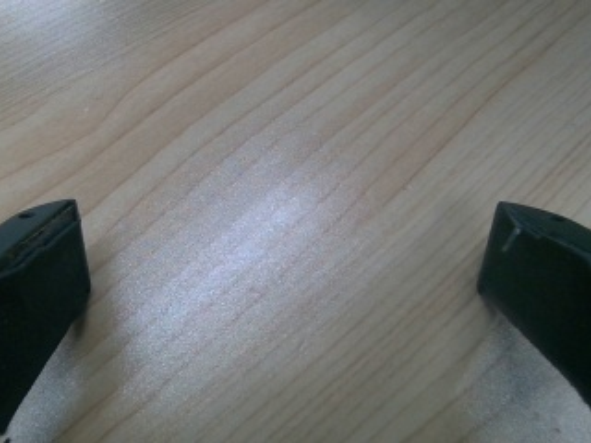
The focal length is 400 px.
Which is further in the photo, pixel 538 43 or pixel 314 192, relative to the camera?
pixel 538 43

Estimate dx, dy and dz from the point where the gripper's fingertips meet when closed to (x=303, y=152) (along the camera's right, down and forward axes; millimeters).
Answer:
(7, -15, 5)

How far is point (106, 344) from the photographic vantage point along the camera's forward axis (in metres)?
0.088

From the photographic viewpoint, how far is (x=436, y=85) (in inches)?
5.01

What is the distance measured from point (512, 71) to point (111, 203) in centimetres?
12.8

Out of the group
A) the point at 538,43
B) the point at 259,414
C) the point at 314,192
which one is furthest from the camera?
the point at 538,43

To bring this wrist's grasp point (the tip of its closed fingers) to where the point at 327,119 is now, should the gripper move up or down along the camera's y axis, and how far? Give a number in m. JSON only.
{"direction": "up", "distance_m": 0.025}

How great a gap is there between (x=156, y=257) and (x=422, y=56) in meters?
0.103

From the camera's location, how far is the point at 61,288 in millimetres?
72

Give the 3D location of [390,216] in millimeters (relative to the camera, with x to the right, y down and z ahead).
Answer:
(25, -1, 108)

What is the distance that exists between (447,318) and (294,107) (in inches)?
2.77

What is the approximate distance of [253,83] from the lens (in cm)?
12.1

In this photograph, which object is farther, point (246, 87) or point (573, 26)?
point (573, 26)

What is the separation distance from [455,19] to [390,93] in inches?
1.62

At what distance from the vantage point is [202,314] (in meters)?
0.093

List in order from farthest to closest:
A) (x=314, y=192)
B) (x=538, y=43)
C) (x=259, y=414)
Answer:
1. (x=538, y=43)
2. (x=314, y=192)
3. (x=259, y=414)

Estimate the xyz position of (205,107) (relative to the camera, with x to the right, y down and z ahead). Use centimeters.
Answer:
(-2.6, -3.3, 11.6)

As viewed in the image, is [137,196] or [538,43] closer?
[137,196]

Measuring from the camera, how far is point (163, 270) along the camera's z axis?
0.096 m

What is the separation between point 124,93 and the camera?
11.5 centimetres

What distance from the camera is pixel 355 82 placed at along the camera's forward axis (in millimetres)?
125

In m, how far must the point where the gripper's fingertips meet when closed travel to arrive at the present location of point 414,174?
0.039

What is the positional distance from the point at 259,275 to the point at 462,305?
0.050 metres

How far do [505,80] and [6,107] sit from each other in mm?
151

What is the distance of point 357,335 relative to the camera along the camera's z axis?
3.77 inches

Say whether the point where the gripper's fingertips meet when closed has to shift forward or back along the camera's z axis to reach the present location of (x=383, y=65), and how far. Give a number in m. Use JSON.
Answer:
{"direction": "forward", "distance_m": 0.021}

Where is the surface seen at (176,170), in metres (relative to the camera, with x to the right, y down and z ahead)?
(-0.033, -0.014, 0.107)
